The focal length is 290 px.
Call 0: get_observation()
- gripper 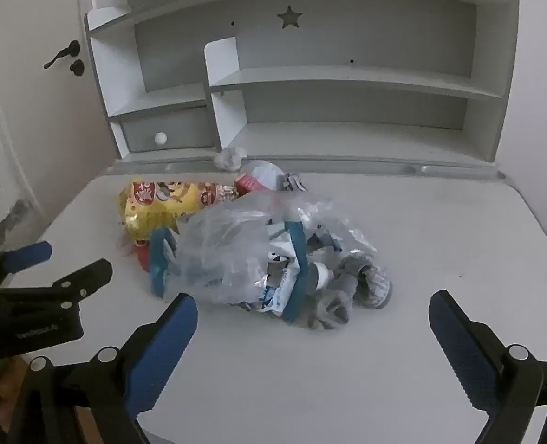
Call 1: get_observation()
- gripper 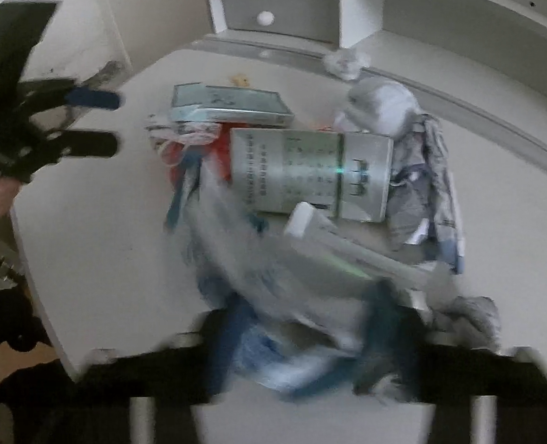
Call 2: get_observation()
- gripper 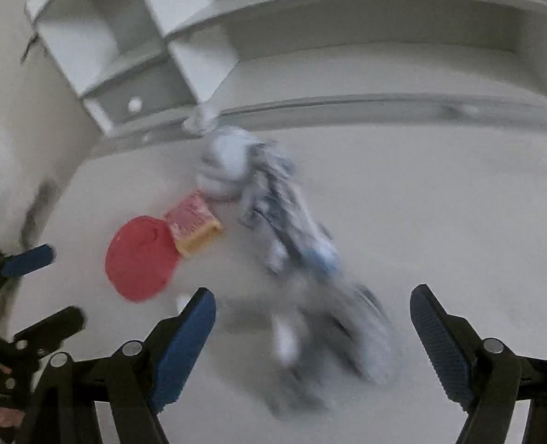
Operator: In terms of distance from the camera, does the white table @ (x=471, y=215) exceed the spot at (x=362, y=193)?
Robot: no
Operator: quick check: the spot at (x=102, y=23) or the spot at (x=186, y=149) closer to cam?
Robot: the spot at (x=186, y=149)
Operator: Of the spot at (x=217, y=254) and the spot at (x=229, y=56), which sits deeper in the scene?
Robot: the spot at (x=229, y=56)
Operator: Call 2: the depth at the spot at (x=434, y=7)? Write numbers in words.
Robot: eleven inches
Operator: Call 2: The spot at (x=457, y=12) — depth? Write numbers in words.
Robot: ten inches
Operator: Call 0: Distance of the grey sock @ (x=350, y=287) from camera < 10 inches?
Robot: yes
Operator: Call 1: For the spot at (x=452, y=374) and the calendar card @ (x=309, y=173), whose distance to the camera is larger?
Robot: the calendar card @ (x=309, y=173)
